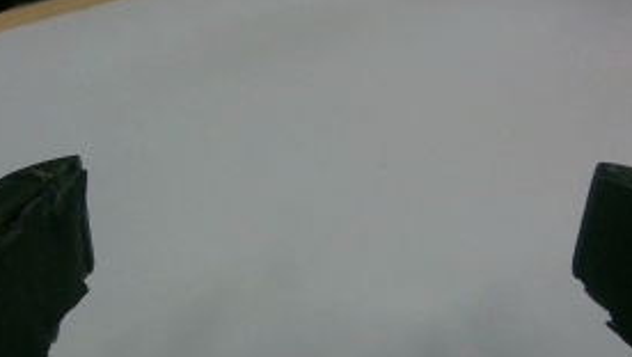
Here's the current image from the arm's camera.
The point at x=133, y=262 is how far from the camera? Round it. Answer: 0.20 m or so.
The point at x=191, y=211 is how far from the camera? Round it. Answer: 0.22 m or so.
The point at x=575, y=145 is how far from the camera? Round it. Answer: 0.24 m or so.
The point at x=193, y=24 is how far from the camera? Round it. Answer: 0.35 m or so.
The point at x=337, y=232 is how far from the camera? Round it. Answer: 0.21 m or so.
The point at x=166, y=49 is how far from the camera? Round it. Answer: 0.33 m or so.
